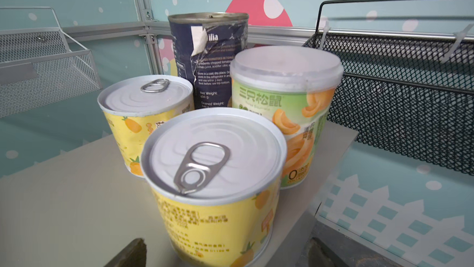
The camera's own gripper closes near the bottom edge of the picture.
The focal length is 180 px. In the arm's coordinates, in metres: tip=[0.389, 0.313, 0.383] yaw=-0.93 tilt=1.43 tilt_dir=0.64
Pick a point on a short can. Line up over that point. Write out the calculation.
Short can: at (140, 102)
Where the gripper would land: (224, 251)
Gap right in the picture ≈ -0.067 m
Gap up in the picture ≈ 0.087 m
Picture right, in the arm's axes = (cos(yaw), sin(yaw)) = (cos(-0.93), sin(-0.93)) = (0.598, -0.802)
Picture up, in the arm's axes = (-sin(yaw), cos(yaw)) = (0.802, 0.598)
Move = gap right · picture right + gap up · picture up = -0.067 · (0.598, -0.802) + 0.087 · (0.802, 0.598) = (0.030, 0.106) m
Target = tip + move = (0.389, 0.313) + (0.030, 0.106) = (0.419, 0.419) m
Distance to move = √(0.030² + 0.106²) = 0.110 m
Lined up already (within 0.02 m)? 0.110 ≥ 0.02, so no
